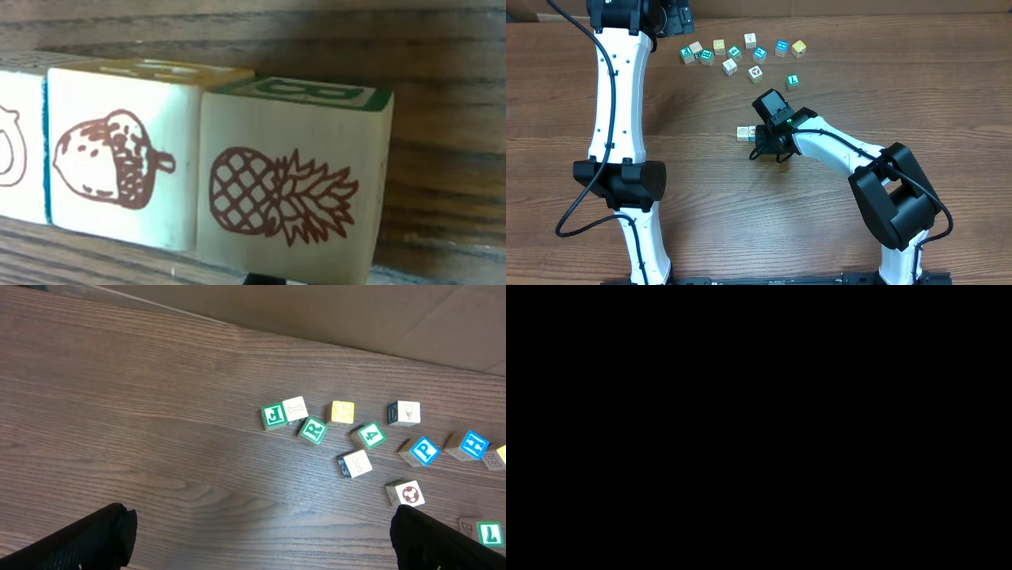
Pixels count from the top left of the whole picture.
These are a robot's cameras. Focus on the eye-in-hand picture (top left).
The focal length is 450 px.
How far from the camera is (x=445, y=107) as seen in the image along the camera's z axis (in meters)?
0.09

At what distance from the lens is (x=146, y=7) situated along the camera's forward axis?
108mm

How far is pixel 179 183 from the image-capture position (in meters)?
0.08

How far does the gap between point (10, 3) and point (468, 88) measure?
114 mm

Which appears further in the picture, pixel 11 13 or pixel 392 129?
pixel 11 13

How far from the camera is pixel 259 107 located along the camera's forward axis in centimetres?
7.2

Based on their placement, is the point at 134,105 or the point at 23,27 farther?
the point at 23,27

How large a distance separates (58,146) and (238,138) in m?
0.04

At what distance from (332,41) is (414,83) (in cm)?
2.0

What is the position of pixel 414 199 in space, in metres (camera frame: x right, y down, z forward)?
(0.036, 0.012, 0.097)

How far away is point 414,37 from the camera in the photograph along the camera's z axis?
89mm

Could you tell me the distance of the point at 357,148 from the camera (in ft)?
0.23

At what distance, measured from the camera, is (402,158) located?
96mm

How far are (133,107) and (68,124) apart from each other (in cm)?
1.4

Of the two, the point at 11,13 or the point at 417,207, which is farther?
the point at 11,13

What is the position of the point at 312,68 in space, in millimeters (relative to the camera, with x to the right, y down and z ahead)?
(13, -16, 98)

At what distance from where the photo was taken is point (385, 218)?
101 millimetres

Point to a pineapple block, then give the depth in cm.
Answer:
[293, 195], 7.4 cm

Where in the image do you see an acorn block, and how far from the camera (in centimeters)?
[117, 164], 8.4 centimeters
